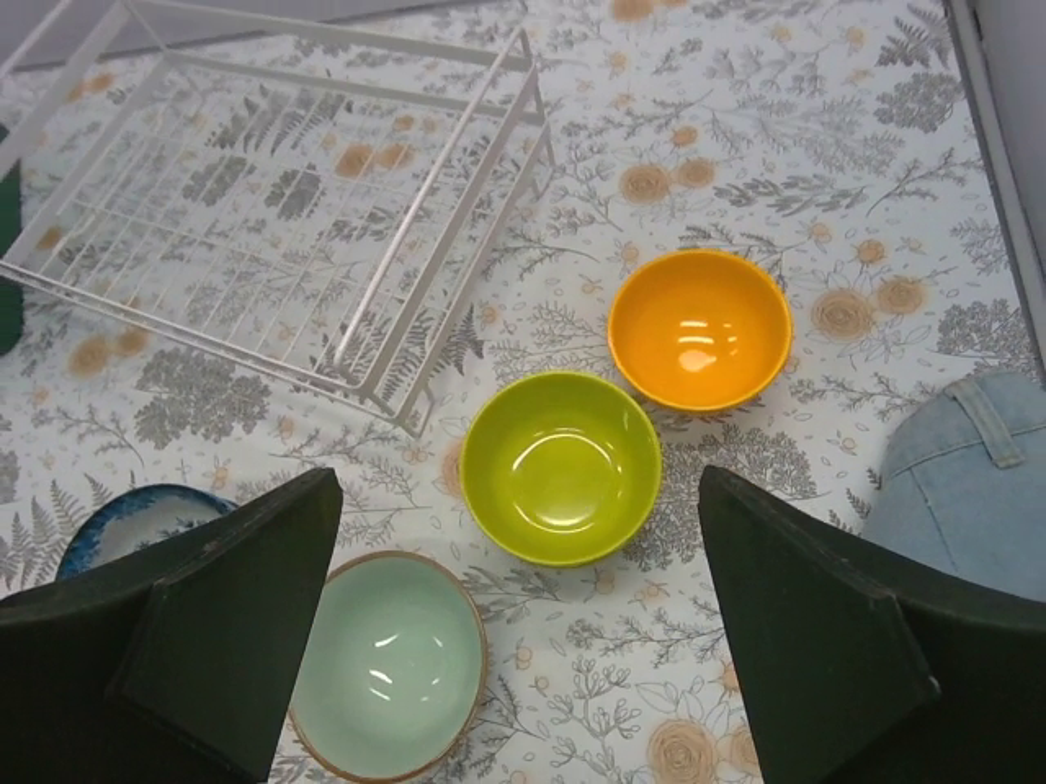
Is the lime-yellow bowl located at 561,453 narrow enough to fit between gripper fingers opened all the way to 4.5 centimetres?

no

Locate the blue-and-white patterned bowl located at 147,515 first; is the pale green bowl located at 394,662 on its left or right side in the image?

right

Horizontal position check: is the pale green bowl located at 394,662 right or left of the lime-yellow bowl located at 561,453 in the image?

left

